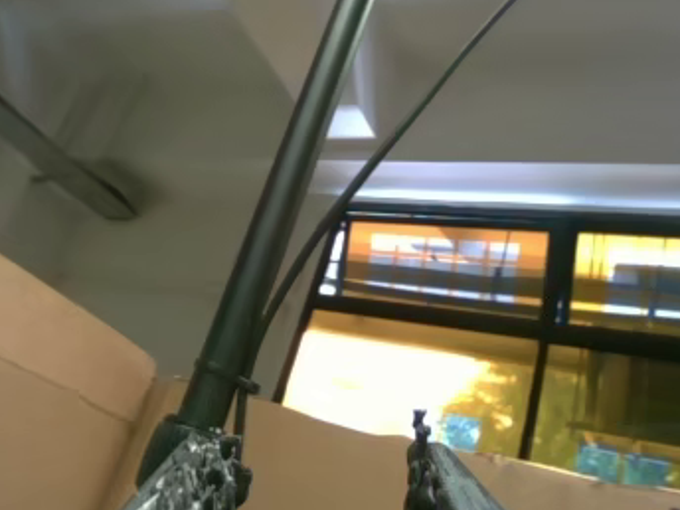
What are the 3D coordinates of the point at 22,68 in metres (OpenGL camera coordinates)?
(-1.957, 1.153, -3.863)

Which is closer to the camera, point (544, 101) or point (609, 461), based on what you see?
point (609, 461)

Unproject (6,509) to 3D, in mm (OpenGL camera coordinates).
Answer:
(-570, -434, -1089)

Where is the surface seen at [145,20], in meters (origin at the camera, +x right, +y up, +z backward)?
(-1.079, 1.298, -3.485)

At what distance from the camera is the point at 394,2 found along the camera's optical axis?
2811 mm

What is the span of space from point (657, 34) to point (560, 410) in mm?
1597

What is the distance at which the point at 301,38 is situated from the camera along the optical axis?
272.5 cm

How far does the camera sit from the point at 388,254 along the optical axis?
11.382 feet

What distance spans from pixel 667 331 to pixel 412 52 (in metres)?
1.681

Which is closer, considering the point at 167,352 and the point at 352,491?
the point at 352,491

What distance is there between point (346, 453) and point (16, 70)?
12.127 ft

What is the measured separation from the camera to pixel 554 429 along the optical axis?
2.795 meters

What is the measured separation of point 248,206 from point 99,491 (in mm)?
2690

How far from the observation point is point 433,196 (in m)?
3.340

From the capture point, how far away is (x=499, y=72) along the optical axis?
296.5 centimetres

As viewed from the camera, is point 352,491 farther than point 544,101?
No

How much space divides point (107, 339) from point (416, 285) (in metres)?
2.219

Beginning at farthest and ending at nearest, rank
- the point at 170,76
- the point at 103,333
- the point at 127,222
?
the point at 127,222 → the point at 170,76 → the point at 103,333

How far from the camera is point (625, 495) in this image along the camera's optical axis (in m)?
0.881

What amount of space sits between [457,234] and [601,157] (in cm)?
89.1

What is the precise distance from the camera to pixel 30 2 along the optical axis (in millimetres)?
3622

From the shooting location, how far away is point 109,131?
4.044 meters

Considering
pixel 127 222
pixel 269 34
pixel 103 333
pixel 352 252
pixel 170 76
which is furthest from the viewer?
pixel 127 222
